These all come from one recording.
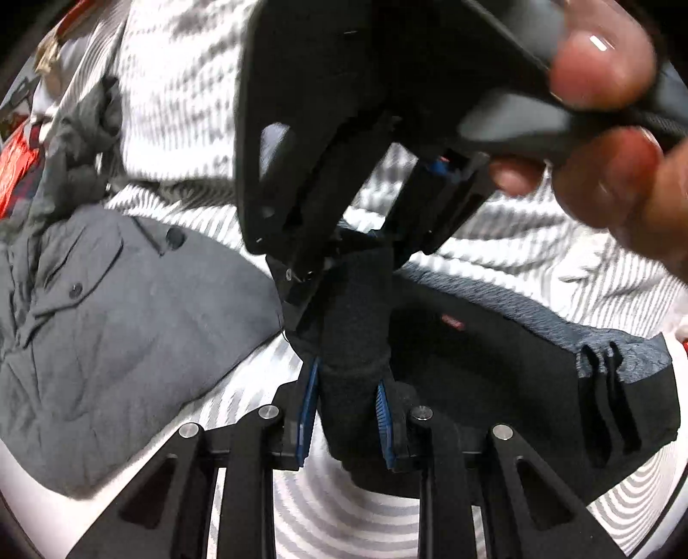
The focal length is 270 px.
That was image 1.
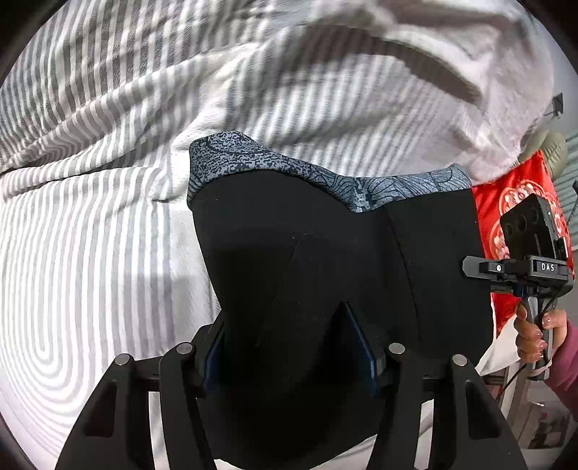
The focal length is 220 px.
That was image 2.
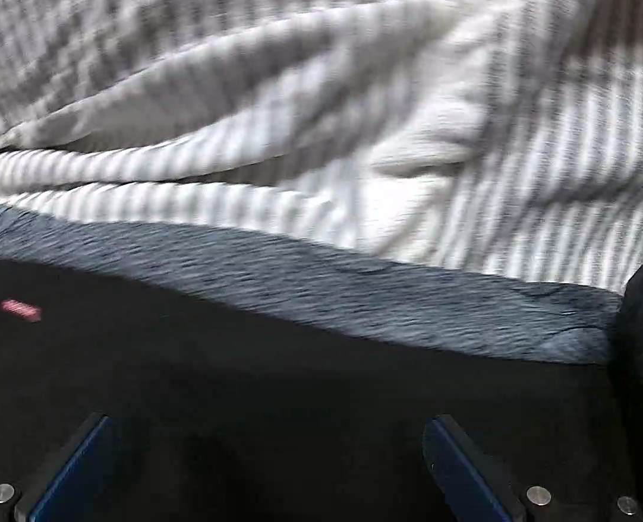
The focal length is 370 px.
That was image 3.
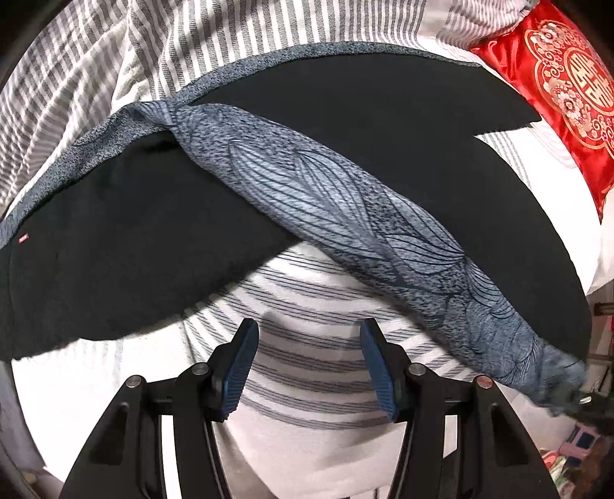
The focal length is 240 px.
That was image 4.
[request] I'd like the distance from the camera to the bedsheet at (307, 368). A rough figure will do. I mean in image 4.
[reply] Its depth is about 11 cm.
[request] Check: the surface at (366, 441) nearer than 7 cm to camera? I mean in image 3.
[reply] no
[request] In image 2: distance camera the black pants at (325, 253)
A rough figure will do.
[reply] That's 12 cm.
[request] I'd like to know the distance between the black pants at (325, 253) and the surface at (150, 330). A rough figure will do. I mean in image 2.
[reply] 16 cm or so.
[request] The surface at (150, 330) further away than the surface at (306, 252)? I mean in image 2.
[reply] yes
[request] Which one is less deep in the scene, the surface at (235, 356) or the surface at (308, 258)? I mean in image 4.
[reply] Looks like the surface at (235, 356).
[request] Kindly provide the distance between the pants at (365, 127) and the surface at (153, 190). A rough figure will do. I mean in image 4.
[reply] That's roughly 14 cm.
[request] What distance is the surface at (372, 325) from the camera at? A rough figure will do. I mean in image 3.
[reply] It's roughly 19 cm from the lens.
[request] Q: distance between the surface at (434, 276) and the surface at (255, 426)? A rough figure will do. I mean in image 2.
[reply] It's about 14 cm.
